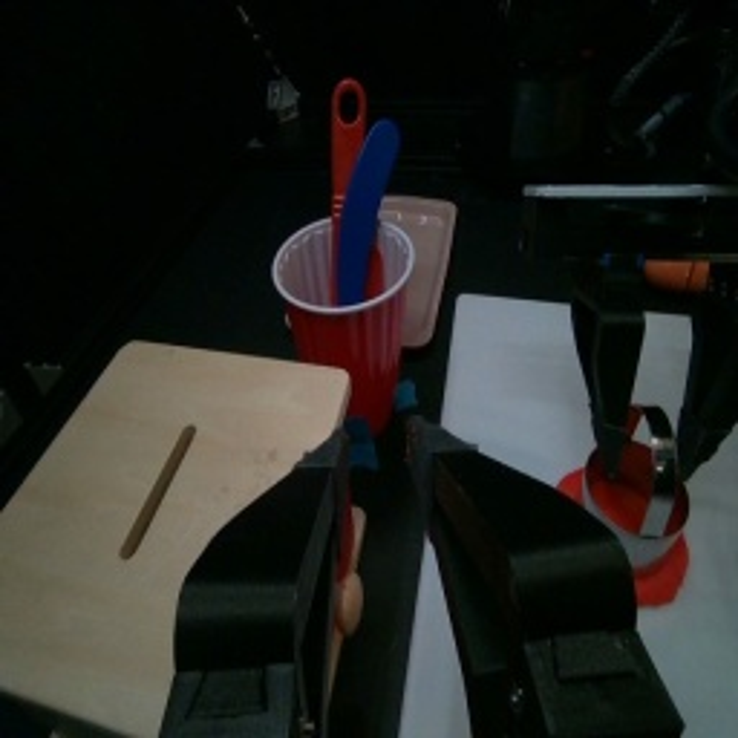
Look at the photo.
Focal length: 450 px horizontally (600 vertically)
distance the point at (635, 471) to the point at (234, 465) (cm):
20.8
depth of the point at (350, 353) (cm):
29.1
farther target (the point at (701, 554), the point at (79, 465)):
point at (701, 554)
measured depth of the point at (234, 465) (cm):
21.1
